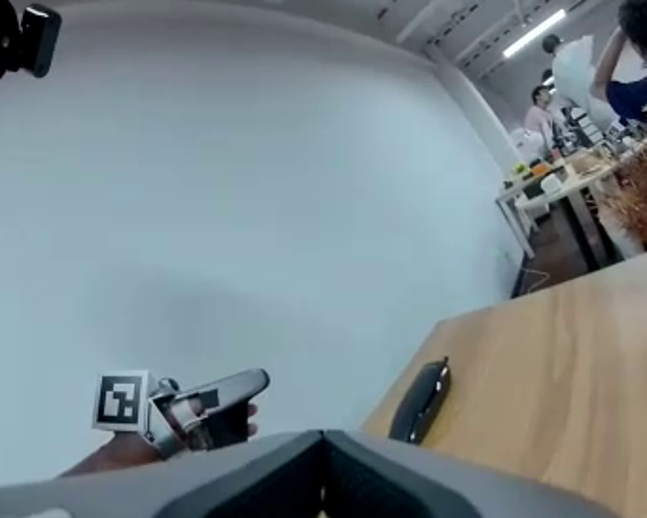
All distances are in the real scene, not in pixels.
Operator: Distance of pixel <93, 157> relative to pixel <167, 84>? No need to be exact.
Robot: 499 mm
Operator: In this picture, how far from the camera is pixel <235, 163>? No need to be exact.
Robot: 1090 mm
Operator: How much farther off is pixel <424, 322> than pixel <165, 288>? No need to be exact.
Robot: 575 mm
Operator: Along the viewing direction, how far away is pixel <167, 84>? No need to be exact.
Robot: 1051 mm
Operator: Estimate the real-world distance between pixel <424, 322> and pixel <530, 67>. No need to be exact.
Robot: 6037 mm
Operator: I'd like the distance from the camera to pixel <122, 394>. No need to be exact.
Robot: 235 mm
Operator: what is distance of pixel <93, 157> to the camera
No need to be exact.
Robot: 780 mm
